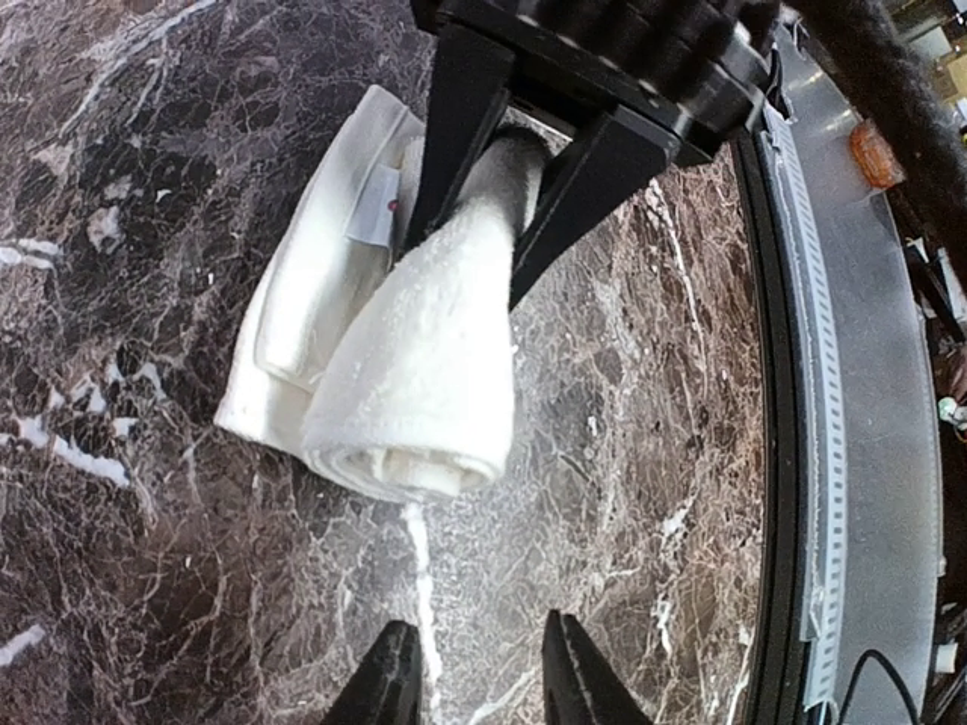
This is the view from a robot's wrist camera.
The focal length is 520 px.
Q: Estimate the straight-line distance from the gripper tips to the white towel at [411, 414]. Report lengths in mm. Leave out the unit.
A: 50
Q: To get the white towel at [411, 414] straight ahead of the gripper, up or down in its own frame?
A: up
